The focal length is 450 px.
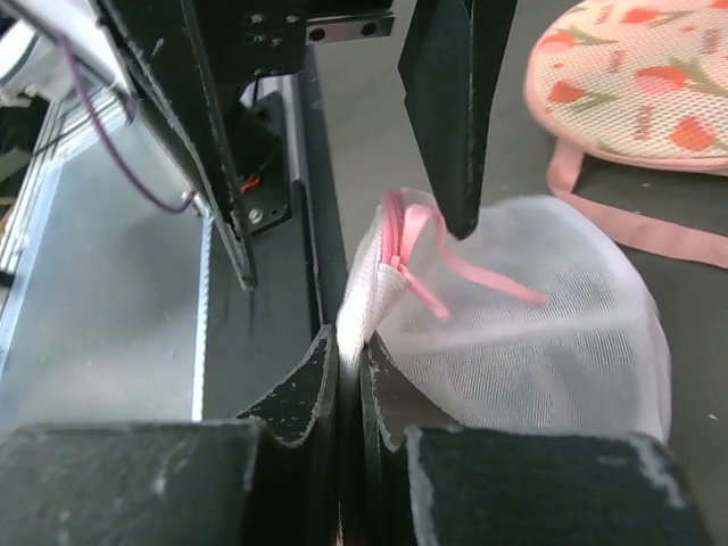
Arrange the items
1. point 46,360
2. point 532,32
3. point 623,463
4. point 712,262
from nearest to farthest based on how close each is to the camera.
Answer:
point 623,463 → point 712,262 → point 532,32 → point 46,360

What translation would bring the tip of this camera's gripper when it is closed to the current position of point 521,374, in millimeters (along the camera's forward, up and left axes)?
(7, -14, -59)

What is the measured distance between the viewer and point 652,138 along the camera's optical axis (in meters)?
0.256

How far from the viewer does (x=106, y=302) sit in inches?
20.99

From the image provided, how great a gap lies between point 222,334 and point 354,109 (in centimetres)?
26.6

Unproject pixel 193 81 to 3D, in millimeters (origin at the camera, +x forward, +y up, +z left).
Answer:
(105, 46, 40)

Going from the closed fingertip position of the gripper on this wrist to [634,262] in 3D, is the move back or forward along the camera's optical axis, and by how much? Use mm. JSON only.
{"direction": "forward", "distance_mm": 129}

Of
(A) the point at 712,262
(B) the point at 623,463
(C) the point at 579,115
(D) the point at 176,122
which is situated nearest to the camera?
(B) the point at 623,463

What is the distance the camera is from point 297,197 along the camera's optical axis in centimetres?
45.0

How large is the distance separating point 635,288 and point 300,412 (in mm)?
138

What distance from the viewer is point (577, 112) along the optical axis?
28.5 centimetres

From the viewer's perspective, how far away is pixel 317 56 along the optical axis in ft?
1.798

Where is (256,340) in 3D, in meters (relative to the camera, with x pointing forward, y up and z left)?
(0.392, -0.056, 0.094)

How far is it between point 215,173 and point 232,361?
1.006 feet

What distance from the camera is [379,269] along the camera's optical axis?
130 millimetres

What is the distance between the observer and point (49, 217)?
720 mm

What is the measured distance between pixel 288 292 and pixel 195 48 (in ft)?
1.005

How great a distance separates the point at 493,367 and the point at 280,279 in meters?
0.286

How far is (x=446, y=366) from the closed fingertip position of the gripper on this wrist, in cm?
3.4

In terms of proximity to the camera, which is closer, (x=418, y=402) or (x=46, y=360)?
(x=418, y=402)

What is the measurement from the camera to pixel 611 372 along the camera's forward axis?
154 millimetres

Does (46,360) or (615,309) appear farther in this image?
(46,360)

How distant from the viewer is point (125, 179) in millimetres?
647

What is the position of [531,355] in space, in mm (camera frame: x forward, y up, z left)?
(158, -28, -60)

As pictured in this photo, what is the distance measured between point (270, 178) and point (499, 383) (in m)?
0.376

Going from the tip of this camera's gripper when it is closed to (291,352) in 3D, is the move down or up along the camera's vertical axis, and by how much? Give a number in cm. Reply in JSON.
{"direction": "down", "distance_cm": 4.2}

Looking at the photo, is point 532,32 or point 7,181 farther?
point 7,181
